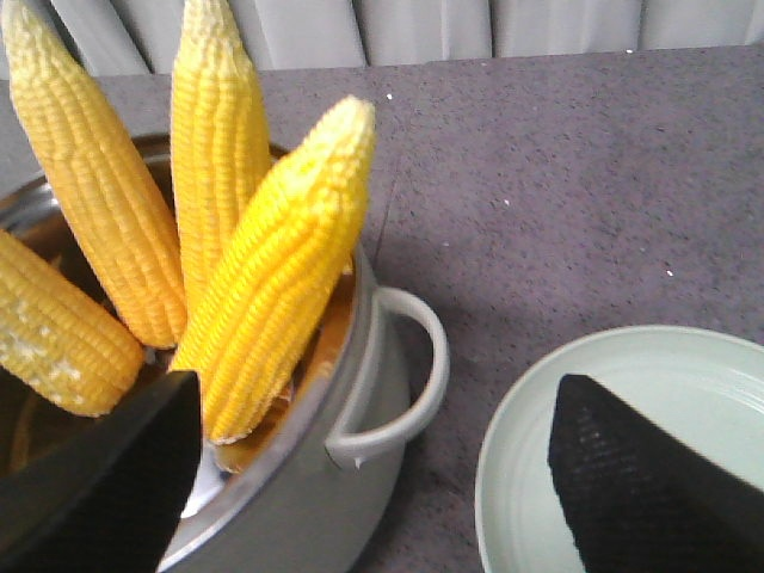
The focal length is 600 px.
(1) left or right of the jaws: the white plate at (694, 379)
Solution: right
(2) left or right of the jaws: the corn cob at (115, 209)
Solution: left
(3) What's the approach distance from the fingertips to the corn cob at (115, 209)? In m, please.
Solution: 0.188 m
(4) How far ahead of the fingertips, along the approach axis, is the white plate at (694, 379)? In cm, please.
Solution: 17.6 cm
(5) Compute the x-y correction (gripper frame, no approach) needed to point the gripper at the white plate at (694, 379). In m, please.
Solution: right by 0.169 m; down by 0.099 m
